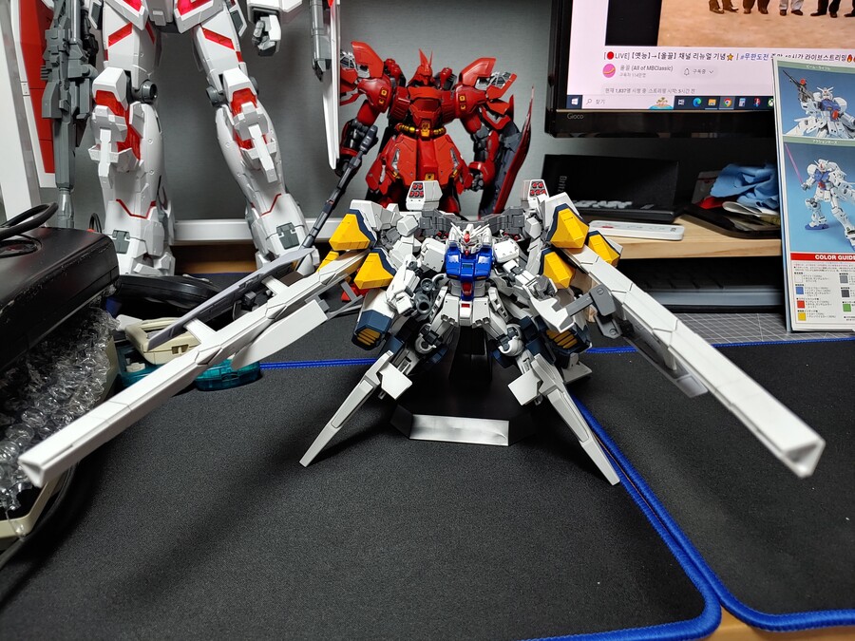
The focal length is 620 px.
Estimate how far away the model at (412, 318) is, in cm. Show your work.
Endpoints: (20, 455), (825, 450)
Physical size ~ 47.0 cm
Size in pixels = sqrt((825 - 20)**2 + (455 - 450)**2) = 805 px
Depth = focal length * physical size / size in pixels = 620 * 47.0 / 805 = 36.2 cm
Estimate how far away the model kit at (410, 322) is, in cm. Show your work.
Endpoints: (20, 458), (821, 458)
Physical size ~ 46.7 cm
Size in pixels = 821 - 20 = 801 px
Depth = focal length * physical size / size in pixels = 620 * 46.7 / 801 = 36.1 cm
